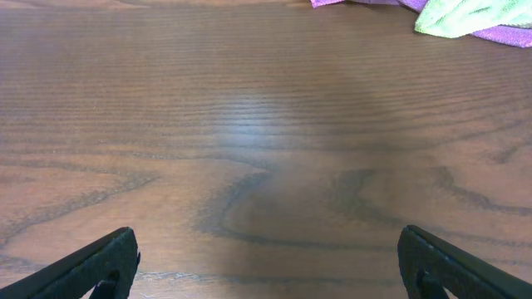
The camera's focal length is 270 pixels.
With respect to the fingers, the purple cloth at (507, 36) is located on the right.
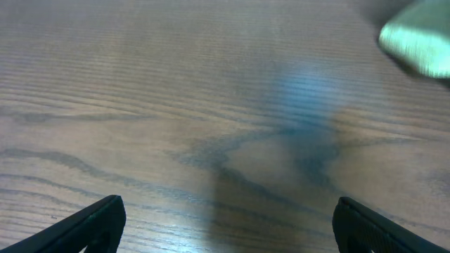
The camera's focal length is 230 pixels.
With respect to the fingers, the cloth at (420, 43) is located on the right.
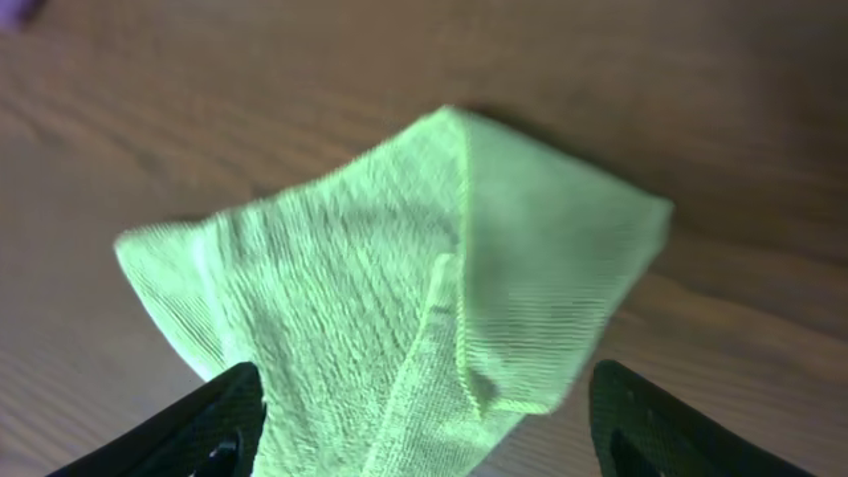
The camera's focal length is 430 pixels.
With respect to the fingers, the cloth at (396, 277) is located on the left.
